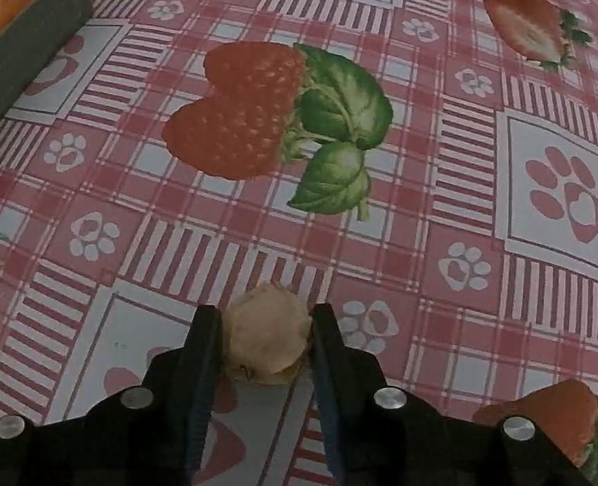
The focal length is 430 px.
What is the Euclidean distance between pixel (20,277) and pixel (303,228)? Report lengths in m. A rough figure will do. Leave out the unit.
0.10
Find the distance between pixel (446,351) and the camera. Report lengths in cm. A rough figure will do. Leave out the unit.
13
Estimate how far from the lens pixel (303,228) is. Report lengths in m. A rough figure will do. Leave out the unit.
0.14
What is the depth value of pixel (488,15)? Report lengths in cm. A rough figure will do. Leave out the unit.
20
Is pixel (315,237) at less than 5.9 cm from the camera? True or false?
False.
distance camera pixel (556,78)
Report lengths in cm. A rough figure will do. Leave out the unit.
19
